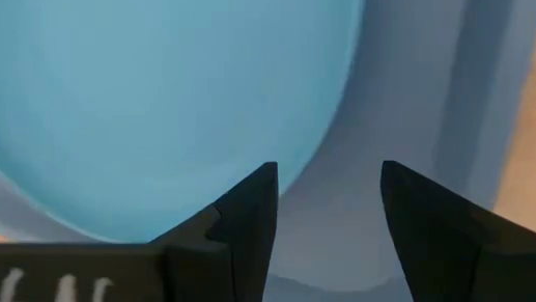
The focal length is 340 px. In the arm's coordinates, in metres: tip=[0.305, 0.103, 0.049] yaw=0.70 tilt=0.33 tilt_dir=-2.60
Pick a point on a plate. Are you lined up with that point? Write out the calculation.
Plate: at (160, 38)
Where the gripper would land: (354, 124)
Offset right in the image ≈ -0.103 m
Offset up in the image ≈ 0.036 m
Image right, in the arm's axes = (cos(yaw), sin(yaw)) = (cos(0.70), sin(0.70)) = (0.765, 0.644)
Image up, in the arm's axes = (-sin(yaw), cos(yaw)) = (-0.644, 0.765)
Move = offset right × image right + offset up × image up = -0.103 × (0.765, 0.644) + 0.036 × (-0.644, 0.765) = (-0.102, -0.039) m
New position = tip + move = (0.305, 0.103) + (-0.102, -0.039) = (0.203, 0.064) m
Distance to move = √((-0.102)² + (-0.039)²) = 0.109 m
Lined up (within 0.02 m)? 0.109 ≥ 0.02, so no
